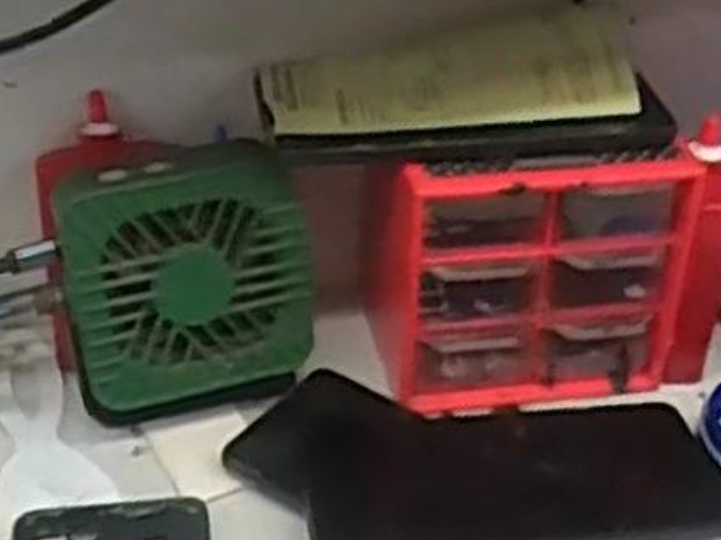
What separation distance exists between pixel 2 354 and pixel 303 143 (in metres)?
0.18

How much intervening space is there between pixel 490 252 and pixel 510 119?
0.06 meters

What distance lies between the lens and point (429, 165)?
20.43 inches

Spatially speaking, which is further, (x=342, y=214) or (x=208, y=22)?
(x=342, y=214)

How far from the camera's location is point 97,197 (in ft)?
1.65

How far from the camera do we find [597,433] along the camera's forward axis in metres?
0.56

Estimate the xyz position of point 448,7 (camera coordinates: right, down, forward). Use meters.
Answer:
(0.038, -0.114, 0.553)

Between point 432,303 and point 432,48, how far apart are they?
110mm

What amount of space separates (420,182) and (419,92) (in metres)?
0.04

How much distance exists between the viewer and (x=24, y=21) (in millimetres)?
544

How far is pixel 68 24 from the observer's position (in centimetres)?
54.6

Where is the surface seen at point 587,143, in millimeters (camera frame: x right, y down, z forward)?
(93, -52, 529)

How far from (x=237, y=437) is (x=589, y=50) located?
0.22 m

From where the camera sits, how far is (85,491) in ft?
1.72

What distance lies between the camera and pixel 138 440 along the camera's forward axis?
1.813ft

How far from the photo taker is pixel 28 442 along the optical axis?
1.799ft

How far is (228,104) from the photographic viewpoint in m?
0.55

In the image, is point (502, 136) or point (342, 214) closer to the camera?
point (502, 136)

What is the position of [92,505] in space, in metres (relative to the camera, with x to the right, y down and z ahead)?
(-0.107, 0.094, 0.516)

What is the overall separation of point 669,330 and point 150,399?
23.0 centimetres

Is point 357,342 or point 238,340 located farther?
point 357,342
